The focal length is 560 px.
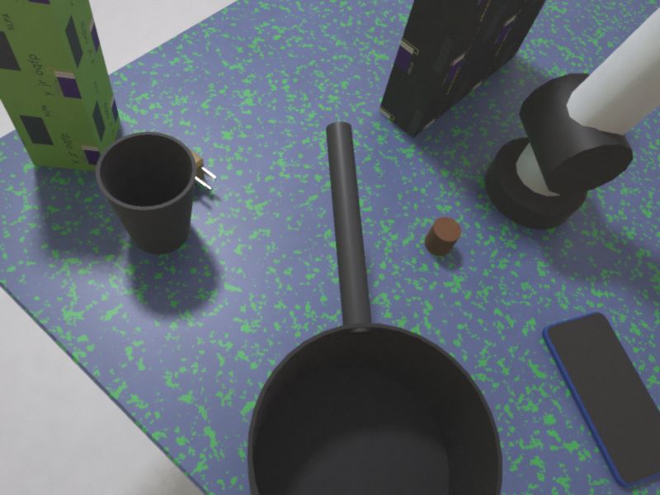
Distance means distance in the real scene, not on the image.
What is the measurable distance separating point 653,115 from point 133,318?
26.02 inches

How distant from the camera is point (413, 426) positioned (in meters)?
0.467

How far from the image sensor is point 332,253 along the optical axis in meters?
0.540

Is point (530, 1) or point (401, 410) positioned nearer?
point (401, 410)

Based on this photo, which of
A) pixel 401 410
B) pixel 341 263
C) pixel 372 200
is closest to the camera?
pixel 341 263

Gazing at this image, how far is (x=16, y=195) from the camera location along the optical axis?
520mm

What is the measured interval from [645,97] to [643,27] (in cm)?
5.4

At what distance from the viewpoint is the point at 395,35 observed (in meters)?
0.706

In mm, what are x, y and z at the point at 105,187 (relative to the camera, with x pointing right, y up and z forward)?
(-178, 47, 441)

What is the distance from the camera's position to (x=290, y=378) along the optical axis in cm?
44.0

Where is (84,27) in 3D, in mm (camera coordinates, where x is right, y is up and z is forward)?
(-197, 177, 449)

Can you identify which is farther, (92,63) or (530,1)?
(530,1)

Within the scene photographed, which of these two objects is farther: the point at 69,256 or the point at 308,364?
the point at 69,256

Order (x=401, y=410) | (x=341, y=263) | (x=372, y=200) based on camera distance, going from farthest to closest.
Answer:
(x=372, y=200)
(x=401, y=410)
(x=341, y=263)

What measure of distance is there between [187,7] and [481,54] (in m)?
1.279

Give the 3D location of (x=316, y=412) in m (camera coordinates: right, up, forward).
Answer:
(-0.011, -0.136, 0.461)

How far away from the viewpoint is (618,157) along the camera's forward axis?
0.499 meters

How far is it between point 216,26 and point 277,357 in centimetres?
41.3

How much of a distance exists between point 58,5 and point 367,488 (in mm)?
424

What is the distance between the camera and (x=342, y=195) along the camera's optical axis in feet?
1.433

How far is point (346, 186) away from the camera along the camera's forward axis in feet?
1.440

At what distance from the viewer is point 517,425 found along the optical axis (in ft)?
1.590

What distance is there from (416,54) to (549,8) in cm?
35.1
